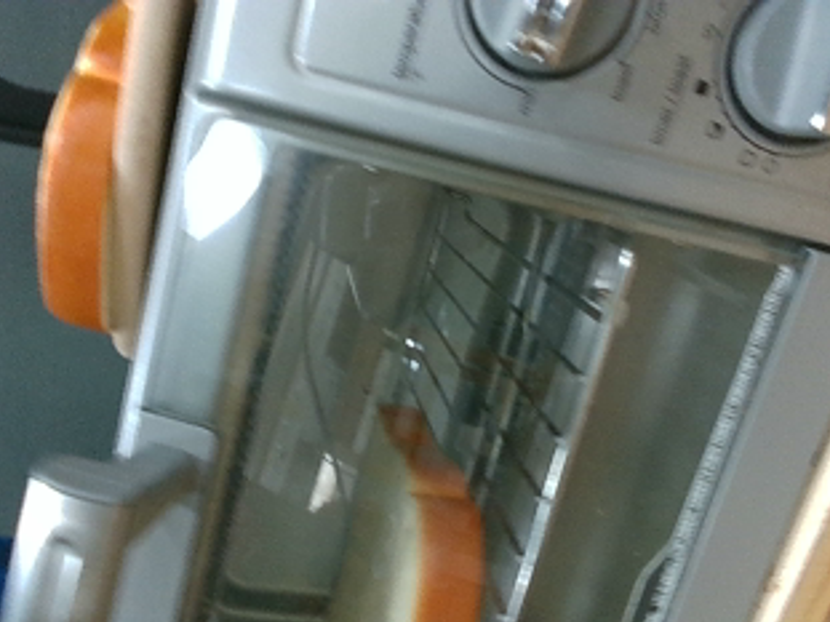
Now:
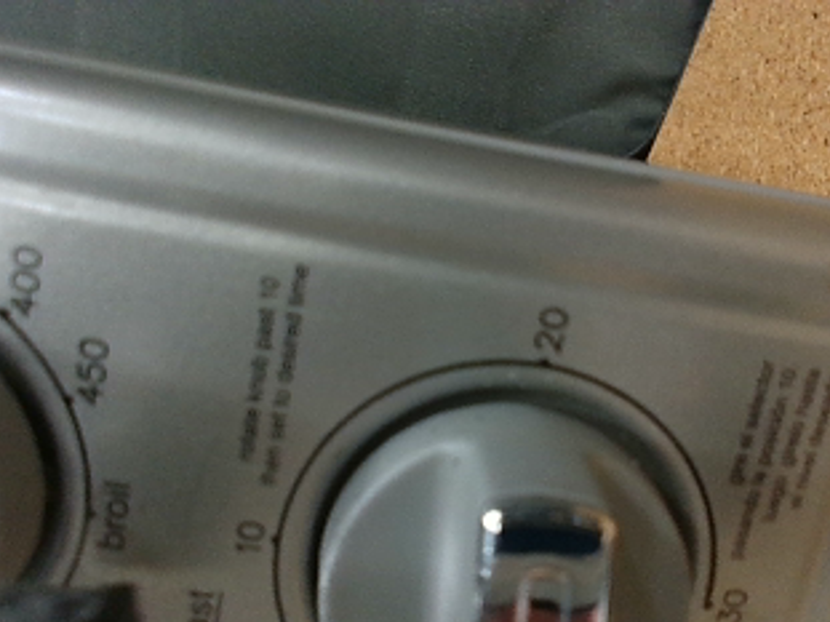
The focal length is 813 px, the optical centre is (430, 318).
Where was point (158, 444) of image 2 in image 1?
out of view
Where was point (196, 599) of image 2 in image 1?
[680, 59]
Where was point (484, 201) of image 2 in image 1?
out of view
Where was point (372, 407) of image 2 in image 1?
out of view
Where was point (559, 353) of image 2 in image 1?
out of view
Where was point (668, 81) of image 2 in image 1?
out of view
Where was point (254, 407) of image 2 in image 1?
out of view
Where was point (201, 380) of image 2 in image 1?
out of view
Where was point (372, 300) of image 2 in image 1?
out of view
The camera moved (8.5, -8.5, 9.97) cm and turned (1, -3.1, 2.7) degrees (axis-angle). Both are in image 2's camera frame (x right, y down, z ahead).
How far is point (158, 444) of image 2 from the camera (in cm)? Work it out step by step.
Match in image 1: out of view, so can't triangulate
Depth ≈ 7.6 cm
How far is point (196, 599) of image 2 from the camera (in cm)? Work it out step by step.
Match in image 1: (680, 59)
Lens distortion: small
Corrected for the turn = (680, 59) rotated by (-1, 3.1, -2.7) degrees = (715, 57)
Shift in y = 57 − 599 = -542 px
Pixels from centre = 57 − 318 = -261 px
Depth = (focal length × move down − pixels from centre × move ahead) ÷ shift = (813 × (-8.5) − (-261) × 9.97) ÷ (-542) = (-6910.5 − (-2602.17)) ÷ (-542) = -4308.33 ÷ (-542) = 7.9 cm
